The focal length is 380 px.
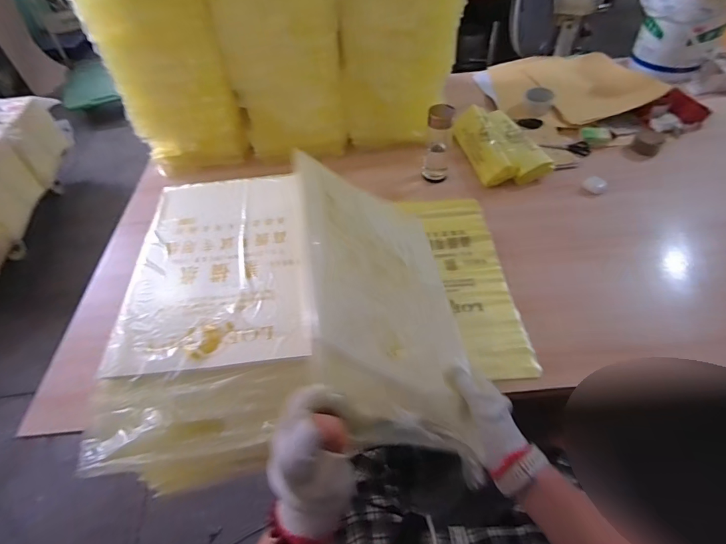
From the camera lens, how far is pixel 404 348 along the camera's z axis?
45.1cm

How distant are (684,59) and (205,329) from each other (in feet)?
5.004

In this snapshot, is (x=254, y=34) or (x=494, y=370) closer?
(x=494, y=370)

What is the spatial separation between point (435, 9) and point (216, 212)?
703 mm

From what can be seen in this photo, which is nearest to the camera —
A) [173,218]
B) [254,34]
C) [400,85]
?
[173,218]

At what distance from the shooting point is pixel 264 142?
1.091m

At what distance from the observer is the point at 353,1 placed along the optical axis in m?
0.886

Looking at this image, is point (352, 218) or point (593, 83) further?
point (593, 83)

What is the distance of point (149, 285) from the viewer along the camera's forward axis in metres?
0.561

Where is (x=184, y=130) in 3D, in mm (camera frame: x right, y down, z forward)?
(-489, -388, 1040)

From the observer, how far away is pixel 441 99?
102.6cm

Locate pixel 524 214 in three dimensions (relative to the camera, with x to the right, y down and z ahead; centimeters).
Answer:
(42.9, -15.4, 100.9)

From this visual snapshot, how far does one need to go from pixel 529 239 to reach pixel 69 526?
5.685 ft

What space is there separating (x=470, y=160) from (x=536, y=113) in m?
0.279

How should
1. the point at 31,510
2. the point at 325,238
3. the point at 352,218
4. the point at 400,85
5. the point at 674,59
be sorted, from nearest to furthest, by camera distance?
the point at 325,238 < the point at 352,218 < the point at 400,85 < the point at 674,59 < the point at 31,510

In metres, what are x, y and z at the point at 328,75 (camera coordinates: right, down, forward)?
(-0.088, -0.505, 0.972)

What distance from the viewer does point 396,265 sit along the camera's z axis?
573 mm

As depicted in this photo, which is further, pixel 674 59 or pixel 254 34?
pixel 674 59

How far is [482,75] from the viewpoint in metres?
1.365

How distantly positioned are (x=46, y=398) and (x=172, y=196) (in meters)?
0.449

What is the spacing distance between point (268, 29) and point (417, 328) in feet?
2.604

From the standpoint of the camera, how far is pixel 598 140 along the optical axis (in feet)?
3.414

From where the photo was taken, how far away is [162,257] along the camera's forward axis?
1.942 ft
